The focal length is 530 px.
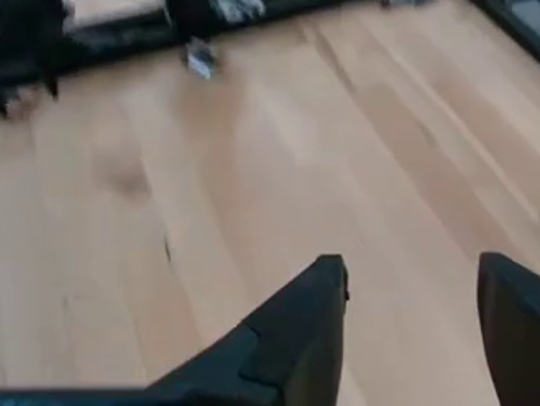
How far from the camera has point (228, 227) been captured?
0.51 metres

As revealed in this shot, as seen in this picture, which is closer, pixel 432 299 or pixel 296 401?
pixel 296 401

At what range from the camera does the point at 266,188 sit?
1.758 feet

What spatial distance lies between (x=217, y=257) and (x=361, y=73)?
0.29 metres

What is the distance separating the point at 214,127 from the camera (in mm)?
597

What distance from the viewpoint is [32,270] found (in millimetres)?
506

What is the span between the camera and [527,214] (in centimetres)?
48.1

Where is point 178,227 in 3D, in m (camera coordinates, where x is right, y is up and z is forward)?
(-0.082, -0.022, 0.517)

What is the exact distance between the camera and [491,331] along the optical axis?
0.09m

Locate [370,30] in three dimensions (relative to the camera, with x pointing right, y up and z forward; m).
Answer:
(0.131, 0.226, 0.682)

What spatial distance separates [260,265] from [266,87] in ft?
0.79

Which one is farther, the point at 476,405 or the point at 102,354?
the point at 102,354

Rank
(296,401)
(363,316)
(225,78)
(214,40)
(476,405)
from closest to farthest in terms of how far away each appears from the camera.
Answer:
(296,401) → (476,405) → (363,316) → (225,78) → (214,40)

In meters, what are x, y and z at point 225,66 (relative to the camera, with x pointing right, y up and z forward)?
(-0.051, 0.165, 0.662)

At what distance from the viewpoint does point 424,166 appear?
0.53 m

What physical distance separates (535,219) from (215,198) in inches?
12.15

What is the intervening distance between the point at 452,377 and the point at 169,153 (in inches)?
13.91

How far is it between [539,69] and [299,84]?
295mm

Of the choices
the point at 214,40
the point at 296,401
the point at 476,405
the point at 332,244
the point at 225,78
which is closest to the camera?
the point at 296,401

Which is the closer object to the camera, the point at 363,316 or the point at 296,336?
the point at 296,336

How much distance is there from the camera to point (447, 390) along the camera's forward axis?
1.290 feet

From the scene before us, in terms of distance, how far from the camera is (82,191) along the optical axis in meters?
0.56

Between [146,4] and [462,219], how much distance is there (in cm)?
50.9
